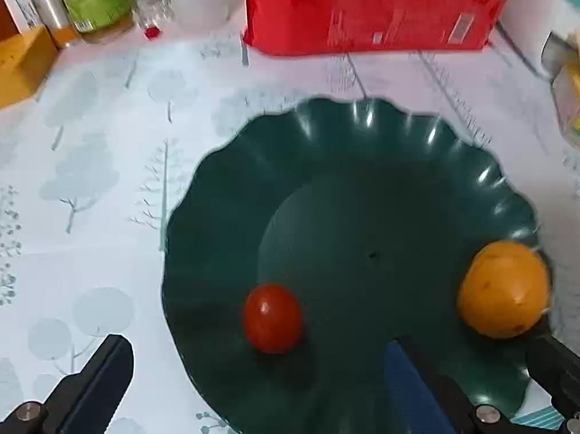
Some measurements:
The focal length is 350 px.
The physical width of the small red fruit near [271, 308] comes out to 29 millimetres.
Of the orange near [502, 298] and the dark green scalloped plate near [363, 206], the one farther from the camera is the dark green scalloped plate.
